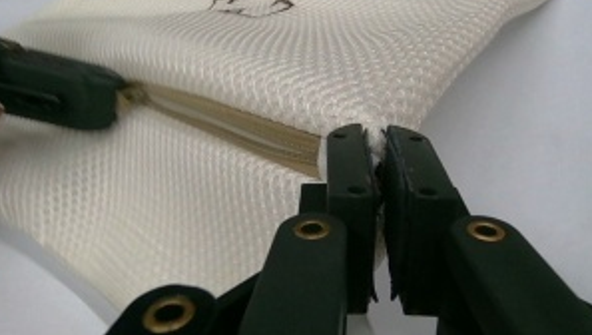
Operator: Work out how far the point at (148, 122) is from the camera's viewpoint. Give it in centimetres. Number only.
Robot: 19.5
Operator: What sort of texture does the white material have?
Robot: A bumpy, mesh-like weave
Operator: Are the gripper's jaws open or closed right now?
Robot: Nearly closed
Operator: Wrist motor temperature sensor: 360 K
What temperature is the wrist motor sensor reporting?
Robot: The wrist motor sensor is reporting 360 K.
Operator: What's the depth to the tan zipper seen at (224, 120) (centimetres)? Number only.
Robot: 17.0
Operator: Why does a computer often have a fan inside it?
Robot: A fan moves air over the hot parts to keep them from overheating.
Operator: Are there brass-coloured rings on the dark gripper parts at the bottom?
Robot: Yes, there are brass-coloured rings on the dark gripper parts.
